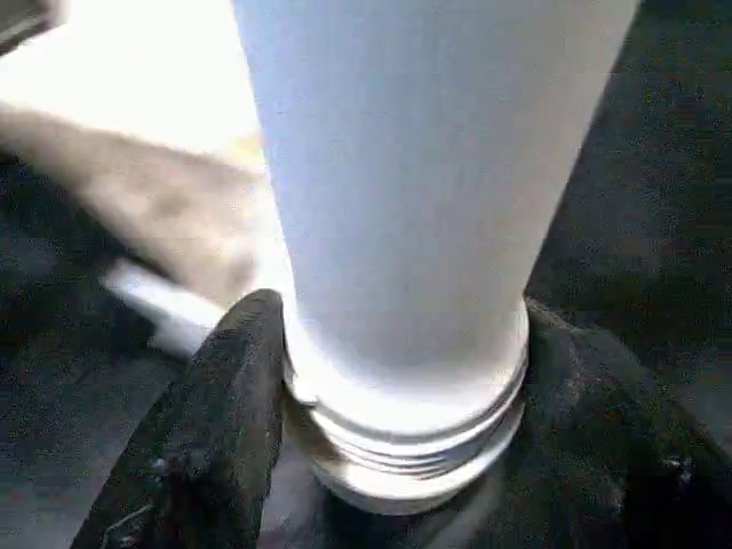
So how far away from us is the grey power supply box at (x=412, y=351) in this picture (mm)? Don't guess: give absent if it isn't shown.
absent
